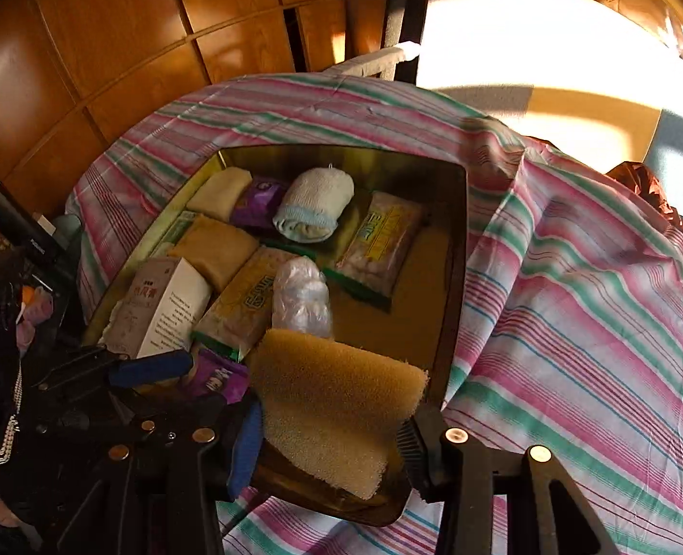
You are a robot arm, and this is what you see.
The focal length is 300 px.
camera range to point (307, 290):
7.9 in
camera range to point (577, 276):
8.6 in
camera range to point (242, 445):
2.9 in
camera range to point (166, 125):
20.8 in
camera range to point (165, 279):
7.7 in
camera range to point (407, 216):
9.7 in
